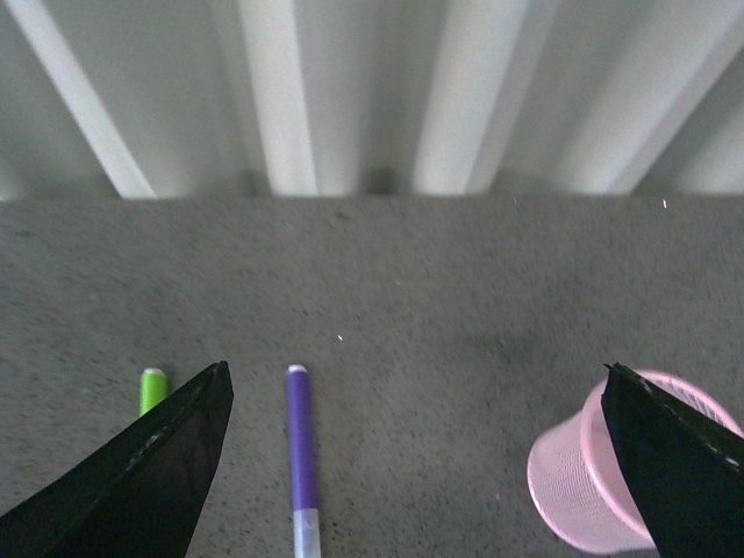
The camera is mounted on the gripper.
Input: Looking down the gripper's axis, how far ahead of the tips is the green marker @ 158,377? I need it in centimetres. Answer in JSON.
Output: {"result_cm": 17.6}
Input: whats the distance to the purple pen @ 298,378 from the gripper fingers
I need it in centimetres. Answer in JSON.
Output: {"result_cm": 24.3}
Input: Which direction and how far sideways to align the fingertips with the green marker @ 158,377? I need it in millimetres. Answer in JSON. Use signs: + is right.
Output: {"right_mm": -162}
